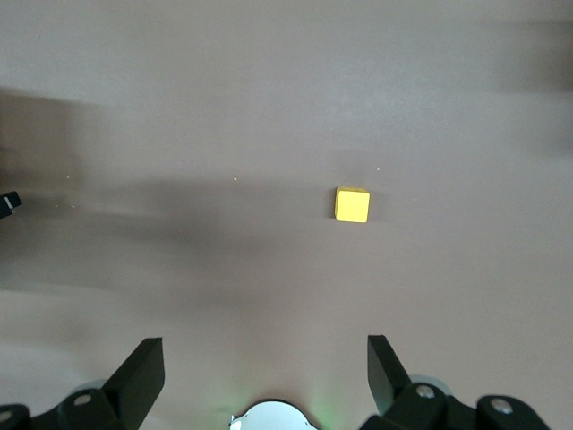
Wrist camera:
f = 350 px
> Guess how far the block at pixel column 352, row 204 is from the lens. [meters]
around 0.556 m
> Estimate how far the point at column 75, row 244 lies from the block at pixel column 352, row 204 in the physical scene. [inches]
around 20.9 in
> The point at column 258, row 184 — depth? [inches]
around 24.0 in
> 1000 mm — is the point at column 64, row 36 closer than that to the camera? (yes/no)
yes
